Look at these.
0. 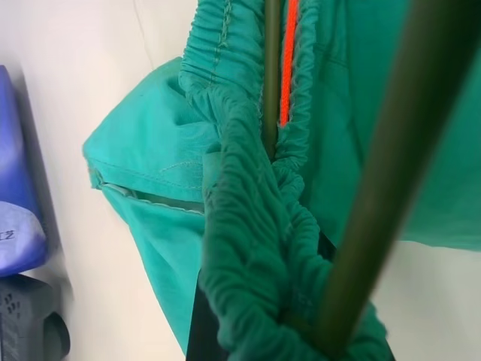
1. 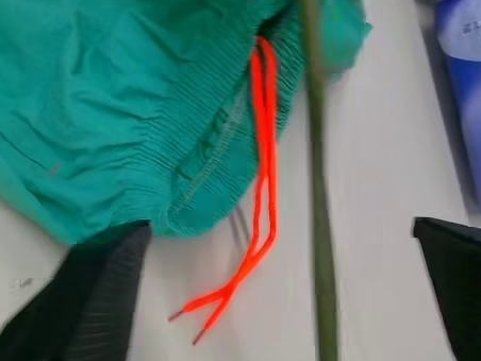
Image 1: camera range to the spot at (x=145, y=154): 21.2 cm.
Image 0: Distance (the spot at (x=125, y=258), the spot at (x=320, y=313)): 27.0 cm.
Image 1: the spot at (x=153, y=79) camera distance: 22.5 cm.
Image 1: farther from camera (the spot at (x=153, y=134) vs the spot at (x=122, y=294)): The spot at (x=153, y=134).
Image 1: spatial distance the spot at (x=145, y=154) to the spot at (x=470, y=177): 40.1 cm.
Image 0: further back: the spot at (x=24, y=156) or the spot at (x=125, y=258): The spot at (x=24, y=156).
